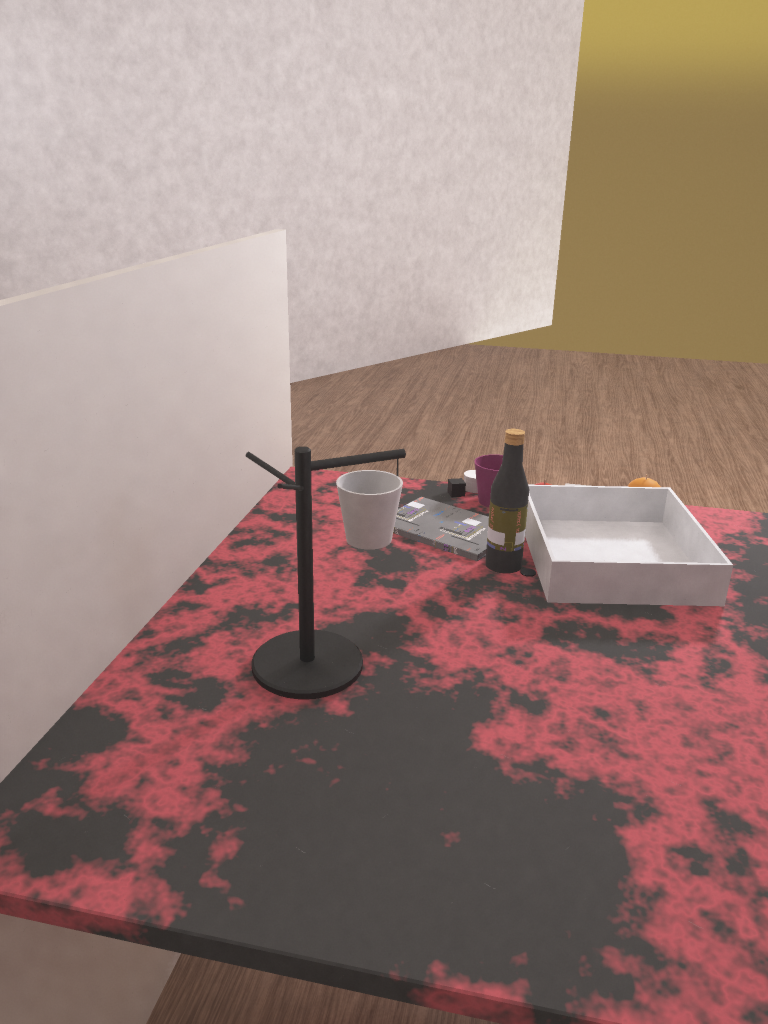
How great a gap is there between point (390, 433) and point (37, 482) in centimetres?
321.0

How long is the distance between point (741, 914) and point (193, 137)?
4094 mm

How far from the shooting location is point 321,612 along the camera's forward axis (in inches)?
47.60

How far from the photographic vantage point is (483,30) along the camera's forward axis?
5.13 metres

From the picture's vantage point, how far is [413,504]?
155.0 centimetres

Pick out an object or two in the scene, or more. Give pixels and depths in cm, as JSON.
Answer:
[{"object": "book", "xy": [444, 527], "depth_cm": 145.8}, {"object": "cup", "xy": [369, 510], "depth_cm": 98.0}]

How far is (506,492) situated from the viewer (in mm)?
1276

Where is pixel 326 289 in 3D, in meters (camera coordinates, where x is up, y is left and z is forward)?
(1.316, 0.340, 4.856)

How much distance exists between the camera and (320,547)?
1405mm

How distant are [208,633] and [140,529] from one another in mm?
173

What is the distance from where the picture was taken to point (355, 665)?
106.3cm

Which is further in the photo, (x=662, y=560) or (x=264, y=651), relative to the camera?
(x=662, y=560)

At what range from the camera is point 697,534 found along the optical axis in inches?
53.01

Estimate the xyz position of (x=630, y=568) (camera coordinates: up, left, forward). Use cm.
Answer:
(-8.4, -36.7, 122.3)

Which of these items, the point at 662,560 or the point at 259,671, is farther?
the point at 662,560

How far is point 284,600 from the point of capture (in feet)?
4.07

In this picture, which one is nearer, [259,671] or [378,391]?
[259,671]

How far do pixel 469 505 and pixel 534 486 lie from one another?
14.5cm
